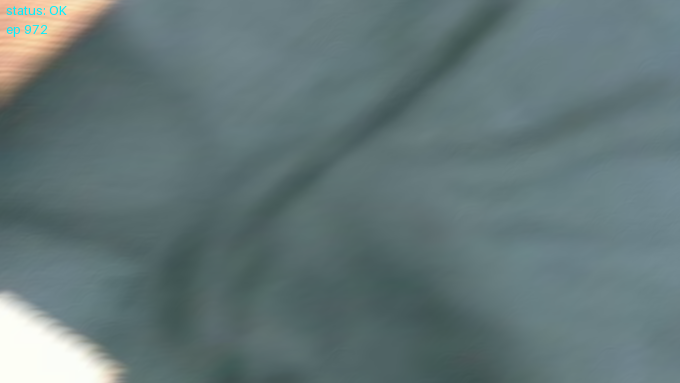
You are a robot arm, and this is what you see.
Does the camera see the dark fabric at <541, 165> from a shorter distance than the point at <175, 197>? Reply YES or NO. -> NO
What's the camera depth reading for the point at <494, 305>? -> Approx. 20.8 cm
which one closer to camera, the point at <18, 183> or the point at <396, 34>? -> The point at <18, 183>
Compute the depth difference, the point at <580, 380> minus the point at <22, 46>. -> Approx. 6.1 cm
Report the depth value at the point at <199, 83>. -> Approx. 17.7 cm
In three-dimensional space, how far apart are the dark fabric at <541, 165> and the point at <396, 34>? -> Approx. 7.9 cm
